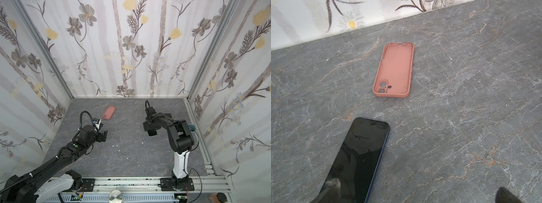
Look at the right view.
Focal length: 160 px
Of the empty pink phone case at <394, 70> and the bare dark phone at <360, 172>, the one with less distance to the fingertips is the bare dark phone.
